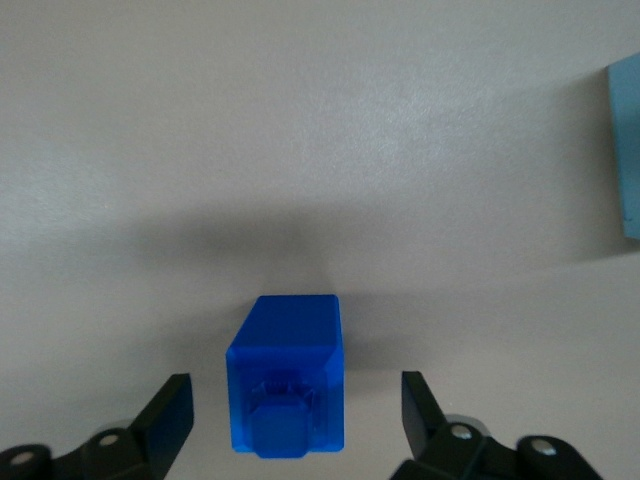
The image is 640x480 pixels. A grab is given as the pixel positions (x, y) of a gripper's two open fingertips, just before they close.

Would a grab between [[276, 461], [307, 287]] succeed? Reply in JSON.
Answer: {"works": true}

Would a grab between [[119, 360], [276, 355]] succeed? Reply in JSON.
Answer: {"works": false, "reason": "finger_hits_object"}

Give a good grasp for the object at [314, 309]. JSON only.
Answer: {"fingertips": [[212, 379], [369, 376]]}

